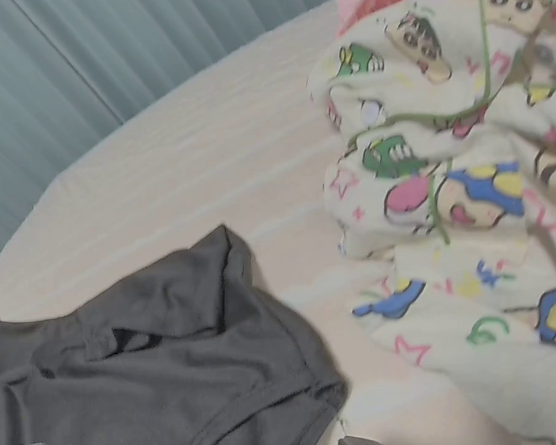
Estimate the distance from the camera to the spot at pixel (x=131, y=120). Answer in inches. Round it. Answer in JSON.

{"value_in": 43}

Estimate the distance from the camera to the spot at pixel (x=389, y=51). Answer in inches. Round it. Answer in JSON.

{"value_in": 8}

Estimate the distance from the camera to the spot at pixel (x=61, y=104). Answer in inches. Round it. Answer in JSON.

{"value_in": 51}

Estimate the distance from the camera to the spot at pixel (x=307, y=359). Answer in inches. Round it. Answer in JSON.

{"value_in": 6}

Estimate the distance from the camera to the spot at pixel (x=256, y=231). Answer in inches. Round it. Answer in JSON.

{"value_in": 10}

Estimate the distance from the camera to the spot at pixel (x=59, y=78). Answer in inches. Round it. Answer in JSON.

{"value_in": 48}

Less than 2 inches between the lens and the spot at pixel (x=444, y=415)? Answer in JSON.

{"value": false}

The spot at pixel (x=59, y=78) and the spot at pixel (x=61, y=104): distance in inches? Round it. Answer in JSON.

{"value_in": 5}

